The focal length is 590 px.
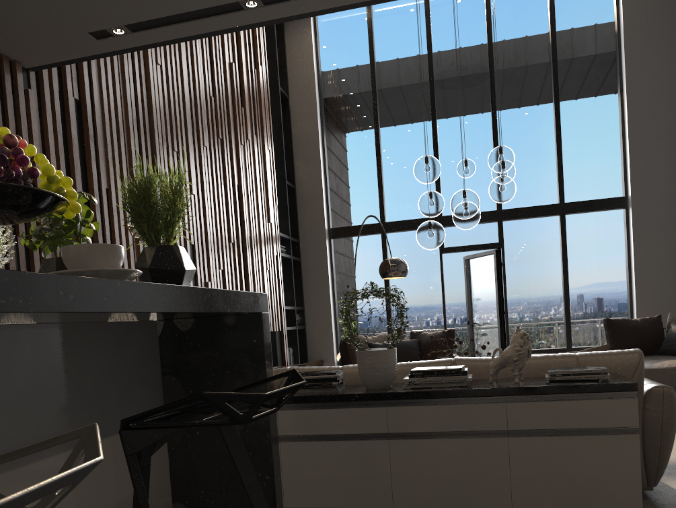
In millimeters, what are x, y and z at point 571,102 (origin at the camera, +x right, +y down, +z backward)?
(3295, -2105, -8761)

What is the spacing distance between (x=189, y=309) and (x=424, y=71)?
878 centimetres

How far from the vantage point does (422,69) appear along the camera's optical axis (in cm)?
931

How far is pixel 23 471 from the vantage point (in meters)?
1.03

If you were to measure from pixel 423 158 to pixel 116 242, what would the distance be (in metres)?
2.60

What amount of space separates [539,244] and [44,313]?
28.1 feet

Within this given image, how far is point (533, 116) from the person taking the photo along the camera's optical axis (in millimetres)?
8863

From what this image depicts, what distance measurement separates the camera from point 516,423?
8.86 feet

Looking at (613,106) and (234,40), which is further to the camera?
(613,106)

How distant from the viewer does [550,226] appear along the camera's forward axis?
341 inches

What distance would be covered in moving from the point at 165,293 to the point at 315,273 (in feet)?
26.5

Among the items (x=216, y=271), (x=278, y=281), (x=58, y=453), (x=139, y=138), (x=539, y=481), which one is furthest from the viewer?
(x=278, y=281)

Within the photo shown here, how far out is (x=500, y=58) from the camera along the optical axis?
906 cm

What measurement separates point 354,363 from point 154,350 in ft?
16.9

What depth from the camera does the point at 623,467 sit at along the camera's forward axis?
257cm

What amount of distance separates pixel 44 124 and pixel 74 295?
3.30m

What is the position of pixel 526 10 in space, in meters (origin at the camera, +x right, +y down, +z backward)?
(2.68, -3.40, -9.04)

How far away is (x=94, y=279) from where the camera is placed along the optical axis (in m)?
0.85

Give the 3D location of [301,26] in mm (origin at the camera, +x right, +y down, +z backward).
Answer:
(-546, -3361, -9527)

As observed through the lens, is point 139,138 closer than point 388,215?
Yes

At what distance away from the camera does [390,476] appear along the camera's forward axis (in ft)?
9.22

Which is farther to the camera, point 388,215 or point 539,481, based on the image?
point 388,215

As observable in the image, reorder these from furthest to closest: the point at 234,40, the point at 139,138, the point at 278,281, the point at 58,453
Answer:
the point at 278,281, the point at 234,40, the point at 139,138, the point at 58,453
